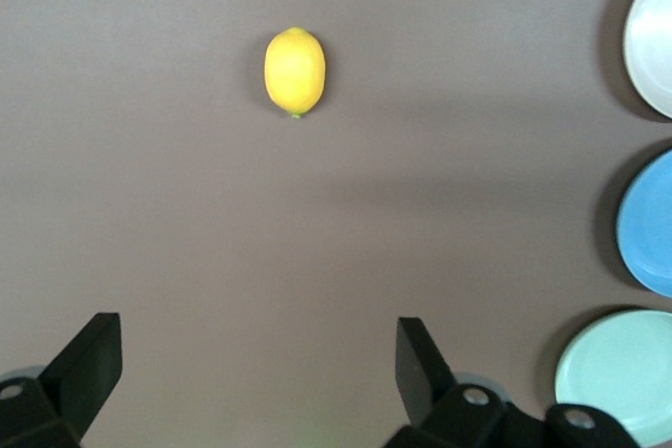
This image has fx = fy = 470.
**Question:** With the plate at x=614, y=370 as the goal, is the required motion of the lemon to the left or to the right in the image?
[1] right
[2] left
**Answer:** [1]

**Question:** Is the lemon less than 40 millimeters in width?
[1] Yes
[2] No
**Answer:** [2]

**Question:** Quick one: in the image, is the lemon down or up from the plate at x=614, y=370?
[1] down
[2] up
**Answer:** [2]

